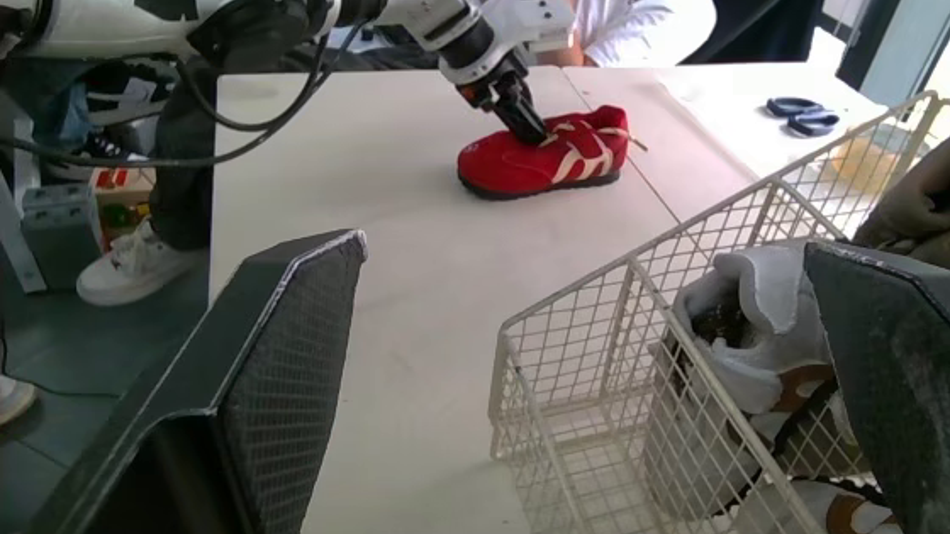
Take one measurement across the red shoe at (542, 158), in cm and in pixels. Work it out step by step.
Actual size ≈ 15.9 cm
Opposite edges: (461, 176), (628, 140)
Size in the image = √((628 − 461)² + (176 − 140)²) = 171 px
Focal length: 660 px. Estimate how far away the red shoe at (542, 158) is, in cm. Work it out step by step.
Distance from the camera = focal length × actual size ÷ size in the image = 660 × 15.9 ÷ 171 = 61.4 cm
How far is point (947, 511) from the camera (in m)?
0.068
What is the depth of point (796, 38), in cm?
111.4
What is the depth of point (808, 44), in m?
1.101
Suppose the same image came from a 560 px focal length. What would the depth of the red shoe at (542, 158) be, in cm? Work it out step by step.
Distance from the camera = focal length × actual size ÷ size in the image = 560 × 15.9 ÷ 171 = 52.1 cm
